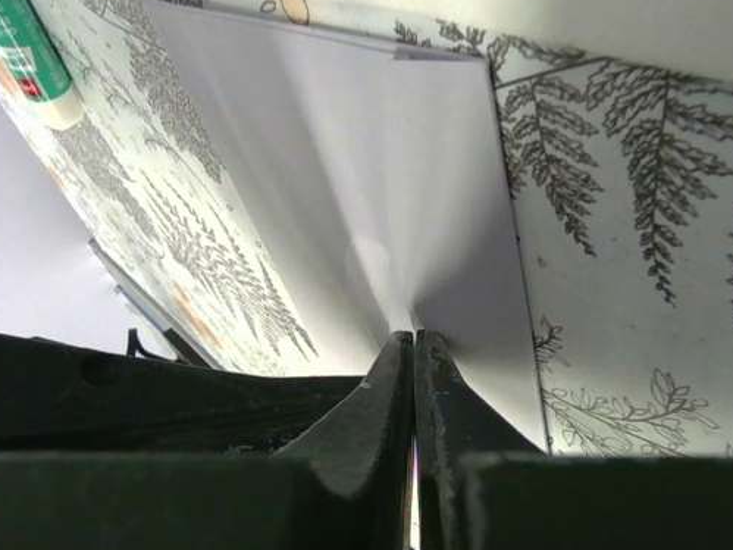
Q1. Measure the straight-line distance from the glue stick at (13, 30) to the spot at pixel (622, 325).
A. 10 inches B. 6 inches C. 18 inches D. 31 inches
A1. A

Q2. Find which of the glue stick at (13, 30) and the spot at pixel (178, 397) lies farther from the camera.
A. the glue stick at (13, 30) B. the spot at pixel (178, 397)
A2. A

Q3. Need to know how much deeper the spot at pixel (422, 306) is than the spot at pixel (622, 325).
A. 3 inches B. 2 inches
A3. B

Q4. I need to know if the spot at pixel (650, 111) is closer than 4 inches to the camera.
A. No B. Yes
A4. B

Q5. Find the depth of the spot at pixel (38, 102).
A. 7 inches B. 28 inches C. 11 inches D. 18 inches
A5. C

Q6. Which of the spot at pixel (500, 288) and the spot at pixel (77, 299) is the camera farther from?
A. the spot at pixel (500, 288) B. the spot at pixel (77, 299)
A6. B

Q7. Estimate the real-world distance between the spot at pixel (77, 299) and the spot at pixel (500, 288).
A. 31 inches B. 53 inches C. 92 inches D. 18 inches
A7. A

